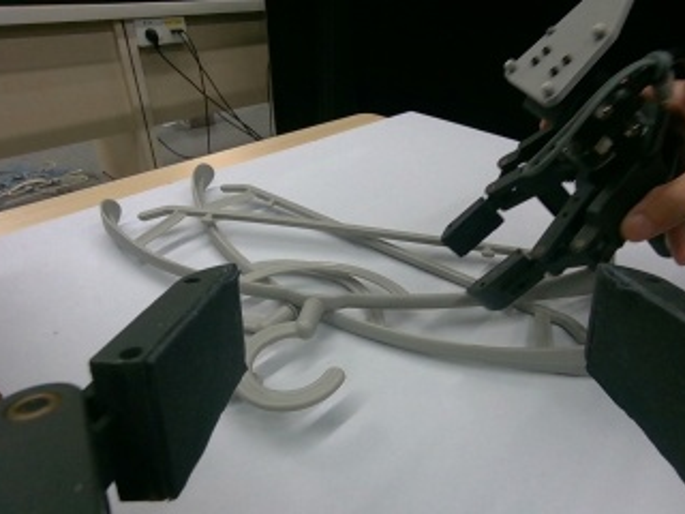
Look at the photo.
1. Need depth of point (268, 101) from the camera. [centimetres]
About 188.1 centimetres.
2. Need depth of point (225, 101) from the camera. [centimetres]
About 179.4 centimetres.
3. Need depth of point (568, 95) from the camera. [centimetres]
About 23.5 centimetres.
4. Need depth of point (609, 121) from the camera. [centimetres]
About 22.2 centimetres.
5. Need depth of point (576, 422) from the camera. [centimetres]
About 24.1 centimetres.
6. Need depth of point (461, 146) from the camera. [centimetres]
About 59.5 centimetres.
